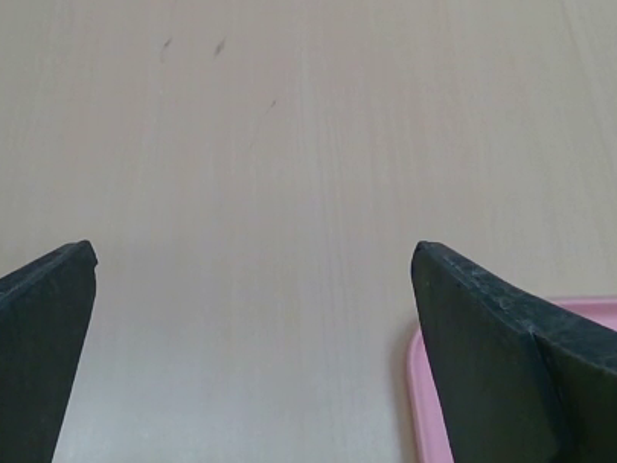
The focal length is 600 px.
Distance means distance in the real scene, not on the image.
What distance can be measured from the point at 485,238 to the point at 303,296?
11.1cm

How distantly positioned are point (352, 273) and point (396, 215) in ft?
0.15

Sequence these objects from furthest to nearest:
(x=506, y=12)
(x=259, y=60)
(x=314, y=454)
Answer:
(x=506, y=12) > (x=259, y=60) > (x=314, y=454)

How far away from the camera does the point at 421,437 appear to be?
292 mm

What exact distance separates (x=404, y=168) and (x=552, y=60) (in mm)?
147

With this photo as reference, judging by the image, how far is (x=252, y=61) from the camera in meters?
0.37

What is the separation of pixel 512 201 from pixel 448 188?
39 millimetres

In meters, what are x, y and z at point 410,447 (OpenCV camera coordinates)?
(0.048, 0.102, 0.294)

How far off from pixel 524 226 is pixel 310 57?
16.8cm

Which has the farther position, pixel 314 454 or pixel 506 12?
pixel 506 12

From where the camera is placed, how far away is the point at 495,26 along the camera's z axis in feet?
1.36

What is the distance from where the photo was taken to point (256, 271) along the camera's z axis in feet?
1.04

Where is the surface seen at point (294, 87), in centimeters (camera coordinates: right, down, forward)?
(-0.9, -9.0, 36.8)

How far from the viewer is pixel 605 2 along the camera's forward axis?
443mm

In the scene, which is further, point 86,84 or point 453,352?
point 86,84

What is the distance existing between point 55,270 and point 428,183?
26.6cm

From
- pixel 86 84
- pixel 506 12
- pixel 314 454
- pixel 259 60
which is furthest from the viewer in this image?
pixel 506 12

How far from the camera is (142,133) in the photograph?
1.115 ft

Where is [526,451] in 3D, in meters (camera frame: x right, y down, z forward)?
(0.031, 0.032, 0.090)

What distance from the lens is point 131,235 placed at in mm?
314

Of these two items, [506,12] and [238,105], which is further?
[506,12]

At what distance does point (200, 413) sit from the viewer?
0.28 metres

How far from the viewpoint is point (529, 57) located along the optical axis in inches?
16.09
